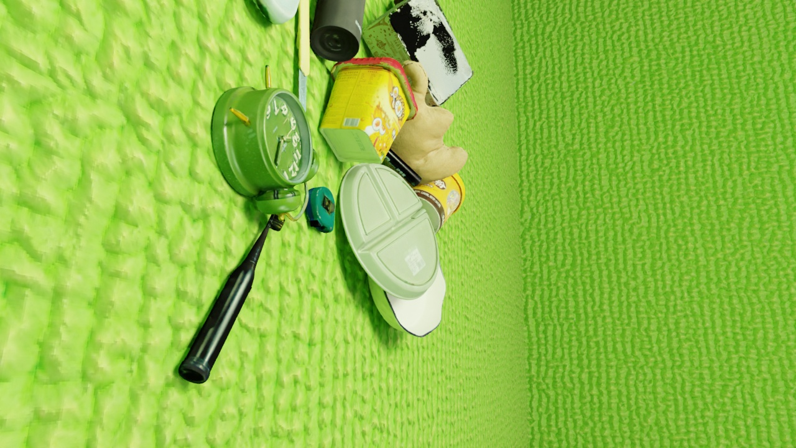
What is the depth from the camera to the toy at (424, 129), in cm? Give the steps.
Opposite edges: (403, 62), (467, 160)
Real span across the line of sight ~ 19.4 cm
Apparent span = sqrt((467 - 403)**2 + (160 - 62)**2) = 117 px
Focal length ~ 570 px
Depth = focal length * real span / apparent span = 570 * 19.4 / 117 = 94.5 cm
